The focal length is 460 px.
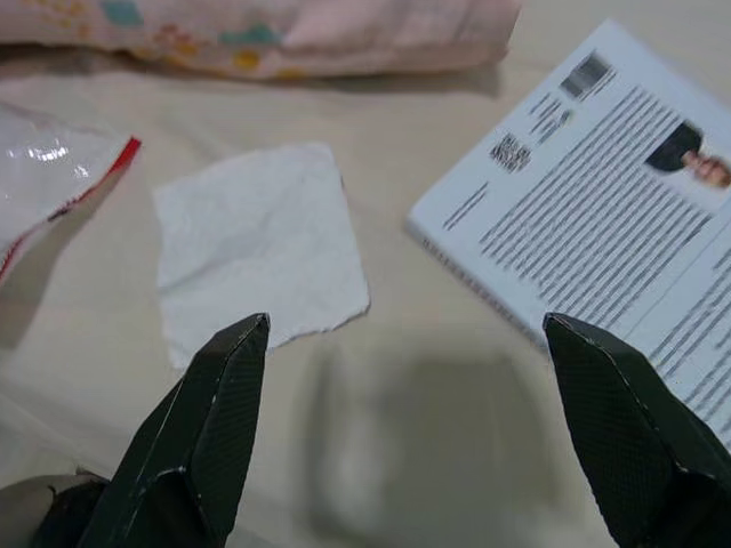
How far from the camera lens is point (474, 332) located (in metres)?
0.201

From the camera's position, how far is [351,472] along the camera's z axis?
7.31 inches

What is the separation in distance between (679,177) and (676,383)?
0.305ft

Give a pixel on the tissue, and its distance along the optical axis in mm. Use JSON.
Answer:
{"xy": [257, 246], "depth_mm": 228}

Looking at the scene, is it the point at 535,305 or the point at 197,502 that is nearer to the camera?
the point at 197,502

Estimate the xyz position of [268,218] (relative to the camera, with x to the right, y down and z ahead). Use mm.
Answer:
(-47, -25, 234)

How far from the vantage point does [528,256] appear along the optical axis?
207 mm

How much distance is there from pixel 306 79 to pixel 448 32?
84 millimetres

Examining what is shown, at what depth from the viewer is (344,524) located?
184 mm

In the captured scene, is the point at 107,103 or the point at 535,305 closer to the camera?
the point at 535,305

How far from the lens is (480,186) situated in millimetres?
222

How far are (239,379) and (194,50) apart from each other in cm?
23.4

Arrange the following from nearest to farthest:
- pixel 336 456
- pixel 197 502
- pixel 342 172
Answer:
1. pixel 197 502
2. pixel 336 456
3. pixel 342 172

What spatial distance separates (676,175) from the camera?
0.693 ft

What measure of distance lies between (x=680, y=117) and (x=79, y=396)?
1.017ft

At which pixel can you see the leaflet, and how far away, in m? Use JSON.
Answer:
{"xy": [605, 194], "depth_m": 0.212}

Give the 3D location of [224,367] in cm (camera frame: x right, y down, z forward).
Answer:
(-2.5, 1.7, 8.3)

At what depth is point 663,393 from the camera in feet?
0.252

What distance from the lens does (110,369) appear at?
215 mm
